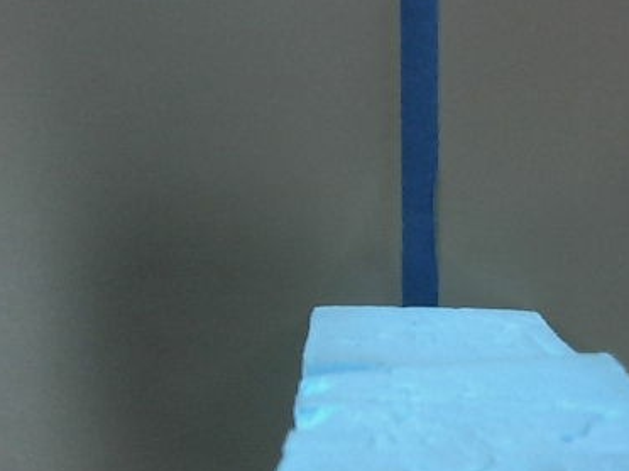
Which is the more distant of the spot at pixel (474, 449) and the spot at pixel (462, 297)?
spot at pixel (462, 297)
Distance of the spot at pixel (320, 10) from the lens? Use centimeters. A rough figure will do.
20
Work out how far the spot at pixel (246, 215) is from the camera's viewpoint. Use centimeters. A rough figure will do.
21
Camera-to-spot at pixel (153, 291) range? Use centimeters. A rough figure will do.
22
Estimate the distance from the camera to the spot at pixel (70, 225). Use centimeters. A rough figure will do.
22
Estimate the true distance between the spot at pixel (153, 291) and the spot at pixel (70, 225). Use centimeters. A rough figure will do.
3
